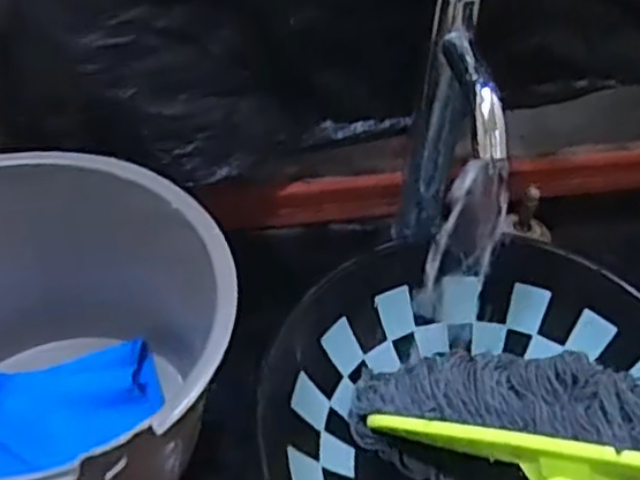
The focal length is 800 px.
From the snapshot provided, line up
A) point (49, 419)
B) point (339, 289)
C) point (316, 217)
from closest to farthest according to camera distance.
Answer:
1. point (49, 419)
2. point (339, 289)
3. point (316, 217)

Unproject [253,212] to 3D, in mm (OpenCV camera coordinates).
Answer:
(-66, -27, 833)

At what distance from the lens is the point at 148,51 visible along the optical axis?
2.196ft

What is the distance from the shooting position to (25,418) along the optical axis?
0.662 m

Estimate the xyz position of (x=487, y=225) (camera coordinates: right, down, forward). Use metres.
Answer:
(0.137, -0.012, 0.647)

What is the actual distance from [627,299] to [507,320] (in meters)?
0.121

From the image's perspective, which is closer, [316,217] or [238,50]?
[238,50]

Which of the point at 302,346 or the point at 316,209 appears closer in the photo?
the point at 302,346

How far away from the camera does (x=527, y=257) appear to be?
2.530ft

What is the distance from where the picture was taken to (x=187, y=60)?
2.225ft

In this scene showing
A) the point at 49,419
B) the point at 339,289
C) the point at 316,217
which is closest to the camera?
the point at 49,419

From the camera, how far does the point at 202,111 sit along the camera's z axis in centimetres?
70.4

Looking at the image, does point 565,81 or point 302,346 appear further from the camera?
point 565,81

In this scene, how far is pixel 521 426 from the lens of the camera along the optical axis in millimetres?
597

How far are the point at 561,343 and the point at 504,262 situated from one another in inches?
3.83

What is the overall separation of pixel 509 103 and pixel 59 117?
41.4 cm

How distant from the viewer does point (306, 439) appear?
0.675 metres

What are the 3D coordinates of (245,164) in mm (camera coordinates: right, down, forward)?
(-65, -68, 742)

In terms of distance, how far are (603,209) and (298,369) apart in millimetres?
470

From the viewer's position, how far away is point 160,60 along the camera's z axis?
67.6 cm

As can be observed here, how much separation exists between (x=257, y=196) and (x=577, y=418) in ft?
1.304

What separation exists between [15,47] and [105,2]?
8.8 centimetres

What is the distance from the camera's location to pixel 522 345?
78.1 cm
